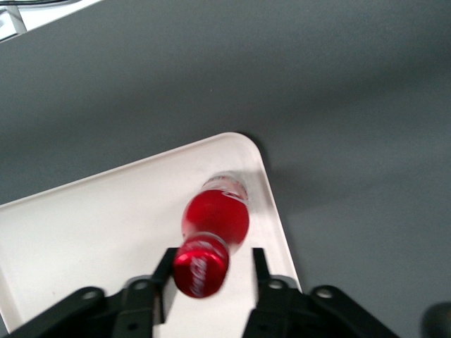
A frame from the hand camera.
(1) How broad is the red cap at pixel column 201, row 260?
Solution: 2.4 centimeters
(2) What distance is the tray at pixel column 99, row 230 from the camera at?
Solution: 33.3 centimeters
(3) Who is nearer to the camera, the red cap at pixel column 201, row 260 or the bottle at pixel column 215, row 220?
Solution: the red cap
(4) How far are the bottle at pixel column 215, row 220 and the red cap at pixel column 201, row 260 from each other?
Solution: 4.7 centimeters
